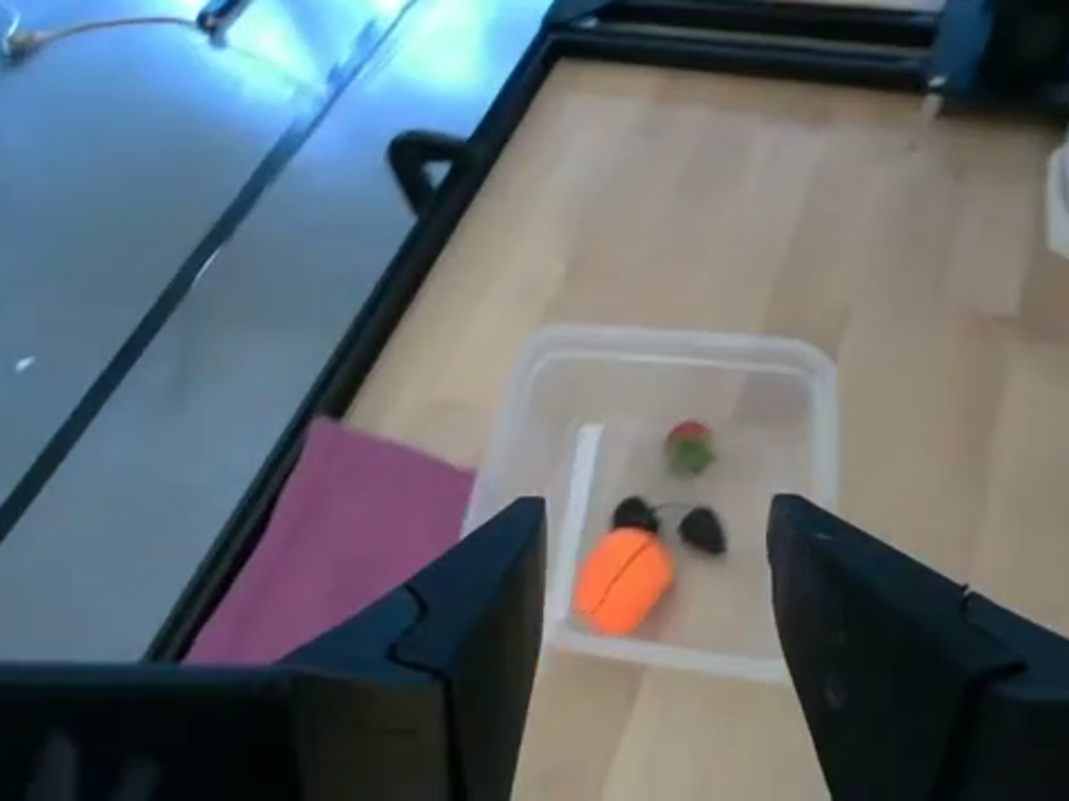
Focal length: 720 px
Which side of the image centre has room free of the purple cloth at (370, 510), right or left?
right

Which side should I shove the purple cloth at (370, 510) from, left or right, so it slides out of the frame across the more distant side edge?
left

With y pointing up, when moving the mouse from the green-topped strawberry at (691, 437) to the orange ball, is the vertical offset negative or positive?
negative

